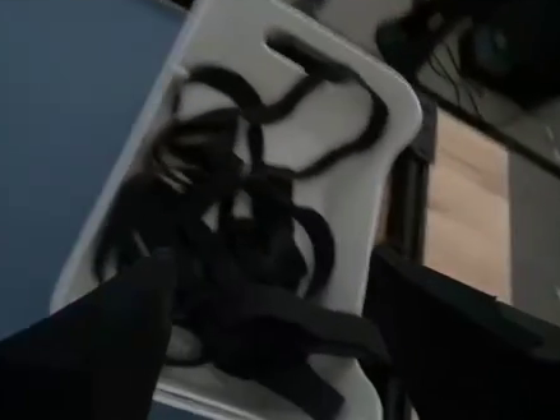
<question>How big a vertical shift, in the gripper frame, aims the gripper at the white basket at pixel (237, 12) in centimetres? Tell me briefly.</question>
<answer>Move 6.8cm up.</answer>
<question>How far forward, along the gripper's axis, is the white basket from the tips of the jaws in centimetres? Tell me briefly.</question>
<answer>14.6cm more.</answer>
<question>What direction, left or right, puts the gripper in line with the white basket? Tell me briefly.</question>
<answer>Going by the photo, left.</answer>
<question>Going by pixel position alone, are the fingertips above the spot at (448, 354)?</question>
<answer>Yes.</answer>
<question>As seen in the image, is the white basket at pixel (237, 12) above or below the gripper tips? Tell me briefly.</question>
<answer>The white basket at pixel (237, 12) appears above the gripper tips in the image.</answer>
